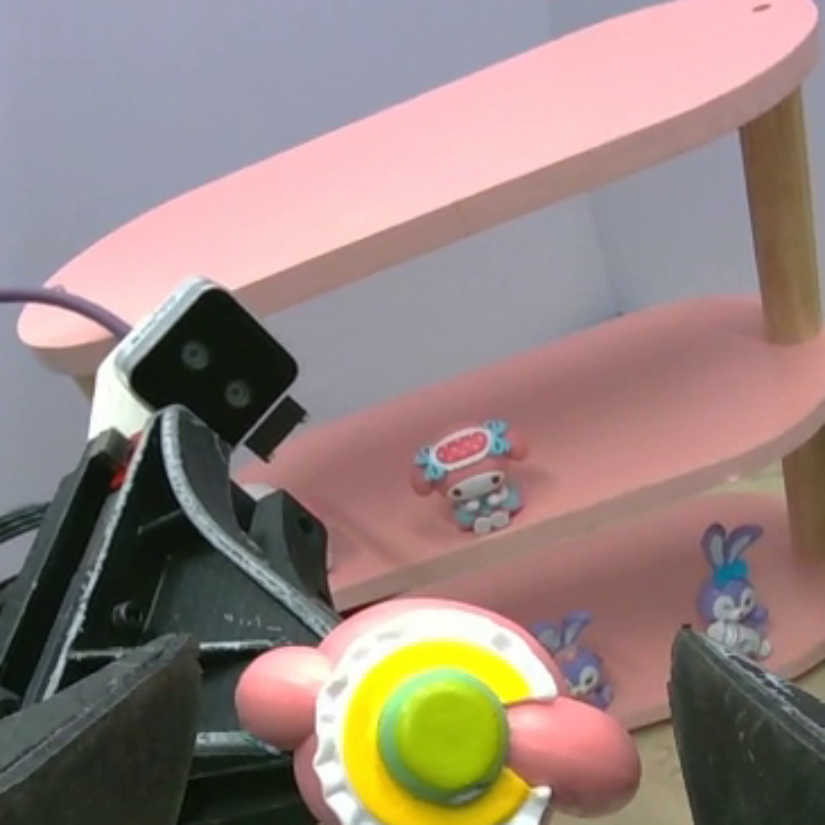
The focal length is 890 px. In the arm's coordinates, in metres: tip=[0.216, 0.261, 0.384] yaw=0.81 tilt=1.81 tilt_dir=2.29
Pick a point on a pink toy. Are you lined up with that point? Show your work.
Pink toy: pixel (568, 749)
Going straight down, the gripper lands at: (449, 689)
Offset right in the picture ≈ 0.022 m
Offset up in the picture ≈ -0.034 m
Picture right, in the arm's axes = (cos(yaw), sin(yaw)) = (cos(0.81), sin(0.81)) = (0.689, 0.724)
Picture up, in the arm's axes = (-sin(yaw), cos(yaw)) = (-0.724, 0.689)
Move = offset right × picture right + offset up × picture up = 0.022 × (0.689, 0.724) + (-0.034) × (-0.724, 0.689) = (0.040, -0.007) m
Goal = tip + move = (0.216, 0.261) + (0.040, -0.007) = (0.256, 0.254) m
Length of the move = √(0.040² + (-0.007)²) = 0.041 m
Lined up (within 0.02 m)? 0.041 ≥ 0.02, so no
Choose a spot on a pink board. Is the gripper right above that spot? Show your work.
Pink board: pixel (634, 89)
Going straight down, the gripper lands at: (449, 689)
Offset right in the picture ≈ 0.092 m
Offset up in the picture ≈ 0.303 m
Picture right, in the arm's axes = (cos(yaw), sin(yaw)) = (cos(0.81), sin(0.81)) = (0.689, 0.724)
Picture up, in the arm's axes = (-sin(yaw), cos(yaw)) = (-0.724, 0.689)
Move = offset right × picture right + offset up × picture up = 0.092 × (0.689, 0.724) + 0.303 × (-0.724, 0.689) = (-0.156, 0.275) m
Goal = tip + move = (0.216, 0.261) + (-0.156, 0.275) = (0.060, 0.536) m
Length of the move = √((-0.156)² + 0.275²) = 0.316 m
Lined up (within 0.02 m)? 0.316 ≥ 0.02, so no
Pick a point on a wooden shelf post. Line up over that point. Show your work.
Wooden shelf post: pixel (774, 139)
Going straight down, the gripper lands at: (449, 689)
Offset right in the picture ≈ 0.155 m
Offset up in the picture ≈ 0.340 m
Picture right, in the arm's axes = (cos(yaw), sin(yaw)) = (cos(0.81), sin(0.81)) = (0.689, 0.724)
Picture up, in the arm's axes = (-sin(yaw), cos(yaw)) = (-0.724, 0.689)
Move = offset right × picture right + offset up × picture up = 0.155 × (0.689, 0.724) + 0.340 × (-0.724, 0.689) = (-0.139, 0.346) m
Goal = tip + move = (0.216, 0.261) + (-0.139, 0.346) = (0.077, 0.607) m
Length of the move = √((-0.139)² + 0.346²) = 0.373 m
Lined up to begin with (within 0.02 m)? 0.373 ≥ 0.02, so no
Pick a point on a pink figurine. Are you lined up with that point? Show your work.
Pink figurine: pixel (469, 466)
Going straight down, the gripper lands at: (449, 689)
Offset right in the picture ≈ -0.023 m (measured parallel to the ground, though from here the point appears right of the landing spot)
Offset up in the picture ≈ 0.254 m
Picture right, in the arm's axes = (cos(yaw), sin(yaw)) = (cos(0.81), sin(0.81)) = (0.689, 0.724)
Picture up, in the arm's axes = (-sin(yaw), cos(yaw)) = (-0.724, 0.689)
Move = offset right × picture right + offset up × picture up = -0.023 × (0.689, 0.724) + 0.254 × (-0.724, 0.689) = (-0.200, 0.158) m
Goal = tip + move = (0.216, 0.261) + (-0.200, 0.158) = (0.016, 0.419) m
Length of the move = √((-0.200)² + 0.158²) = 0.255 m
Lined up (within 0.02 m)? 0.255 ≥ 0.02, so no
